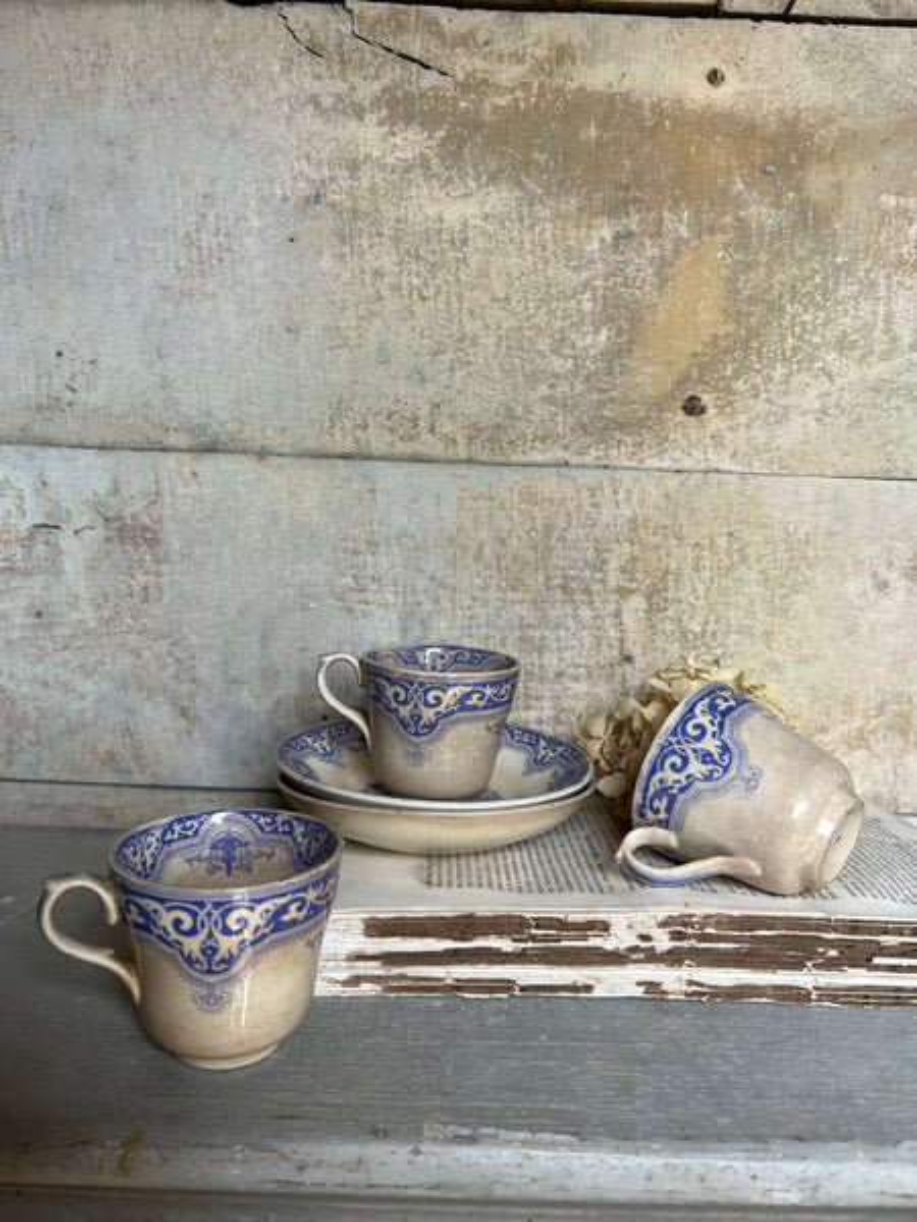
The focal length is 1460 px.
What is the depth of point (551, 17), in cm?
72.0
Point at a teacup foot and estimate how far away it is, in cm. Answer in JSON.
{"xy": [229, 1060], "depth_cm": 53.4}
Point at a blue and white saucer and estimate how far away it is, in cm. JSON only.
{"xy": [510, 781], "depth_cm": 71.8}
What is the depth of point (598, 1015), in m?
0.585
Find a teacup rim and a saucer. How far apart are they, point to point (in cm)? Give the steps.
Teacup rim: pixel (225, 891), depth ≈ 50.2 cm
Saucer: pixel (437, 821), depth ≈ 62.7 cm
Difference in the image plane ≈ 7.1 cm
Depth difference = 62.7 - 50.2 = 12.5 cm
Total distance = sqrt(difference in the image plane^2 + depth difference^2) = sqrt(7.1^2 + 12.5^2) = 14.4 cm
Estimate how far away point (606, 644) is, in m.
0.766
